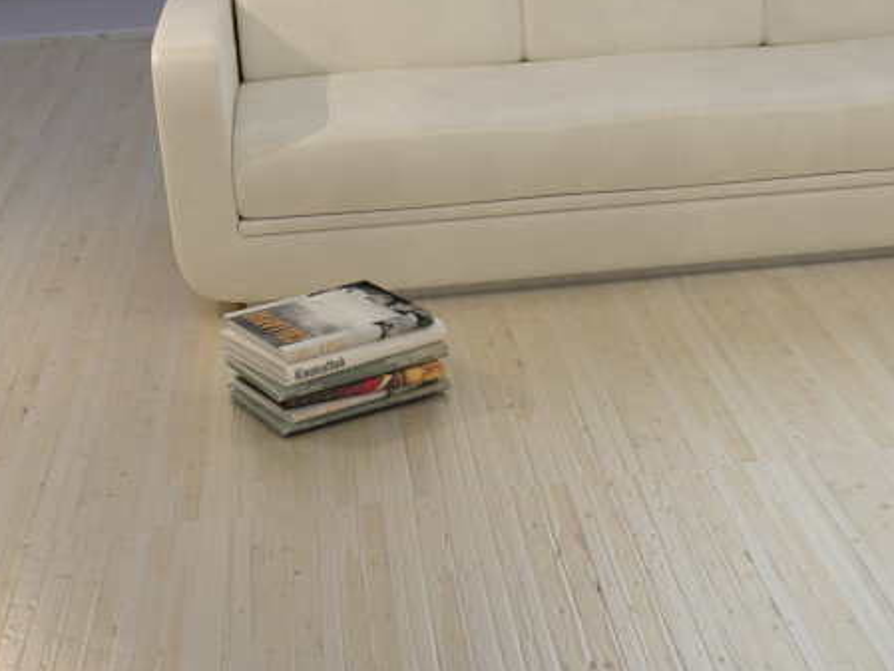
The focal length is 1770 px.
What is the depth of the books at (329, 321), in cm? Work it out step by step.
Edge pixels: (226, 333), (433, 318)
True size ≈ 36.9 cm
Size in pixels = √((433 - 226)² + (333 - 318)²) = 208 px
Depth = focal length · true size / size in pixels = 1770 · 36.9 / 208 = 314.0 cm
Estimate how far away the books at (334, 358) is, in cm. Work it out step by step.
Edge pixels: (224, 350), (442, 341)
True size ≈ 39.2 cm
Size in pixels = √((442 - 224)² + (350 - 341)²) = 218 px
Depth = focal length · true size / size in pixels = 1770 · 39.2 / 218 = 318.3 cm
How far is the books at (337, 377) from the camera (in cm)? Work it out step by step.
Edge pixels: (226, 360), (447, 352)
True size ≈ 39.9 cm
Size in pixels = √((447 - 226)² + (360 - 352)²) = 221 px
Depth = focal length · true size / size in pixels = 1770 · 39.9 / 221 = 319.6 cm
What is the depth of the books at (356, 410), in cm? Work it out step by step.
Edge pixels: (230, 389), (449, 388)
True size ≈ 39.8 cm
Size in pixels = √((449 - 230)² + (389 - 388)²) = 219 px
Depth = focal length · true size / size in pixels = 1770 · 39.8 / 219 = 321.7 cm
